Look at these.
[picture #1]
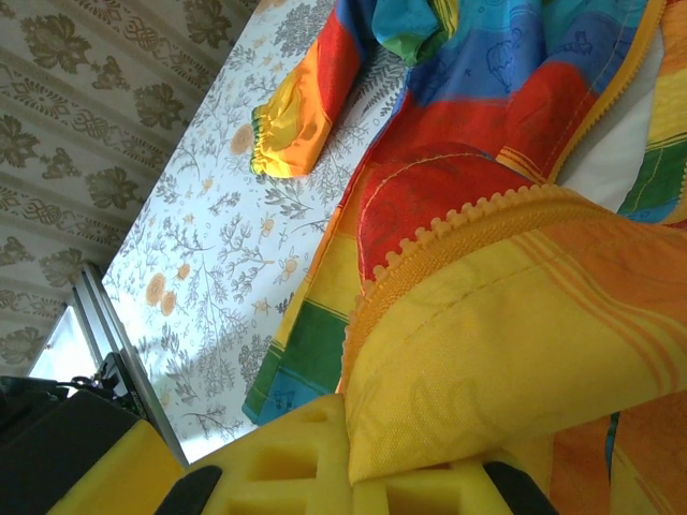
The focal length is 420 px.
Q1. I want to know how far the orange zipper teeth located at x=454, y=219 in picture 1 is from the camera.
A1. 0.075m

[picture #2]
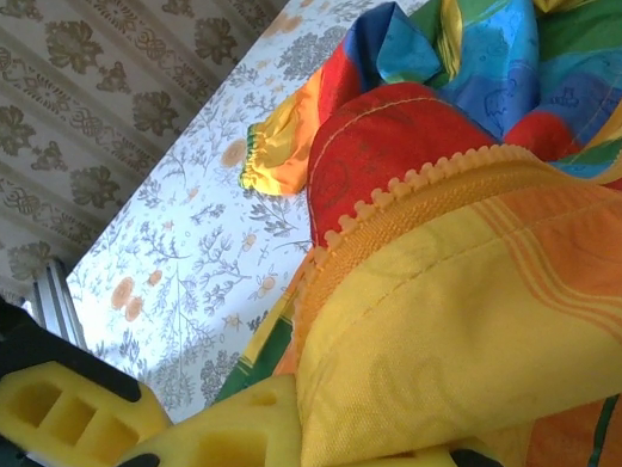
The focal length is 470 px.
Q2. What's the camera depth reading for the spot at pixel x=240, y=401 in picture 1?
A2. 0.348m

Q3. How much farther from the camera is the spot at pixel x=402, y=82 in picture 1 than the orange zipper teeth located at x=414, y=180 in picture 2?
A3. 0.272m

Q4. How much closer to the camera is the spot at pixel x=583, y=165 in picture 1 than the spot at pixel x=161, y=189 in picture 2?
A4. 0.368m

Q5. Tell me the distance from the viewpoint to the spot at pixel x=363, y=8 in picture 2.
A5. 0.514m

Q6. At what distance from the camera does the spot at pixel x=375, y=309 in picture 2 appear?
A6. 0.065m

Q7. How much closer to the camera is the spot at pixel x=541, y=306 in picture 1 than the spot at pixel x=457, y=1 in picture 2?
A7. 0.307m

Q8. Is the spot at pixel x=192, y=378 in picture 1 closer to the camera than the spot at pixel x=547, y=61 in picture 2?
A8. no

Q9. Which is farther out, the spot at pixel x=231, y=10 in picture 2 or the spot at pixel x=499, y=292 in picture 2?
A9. the spot at pixel x=231, y=10 in picture 2

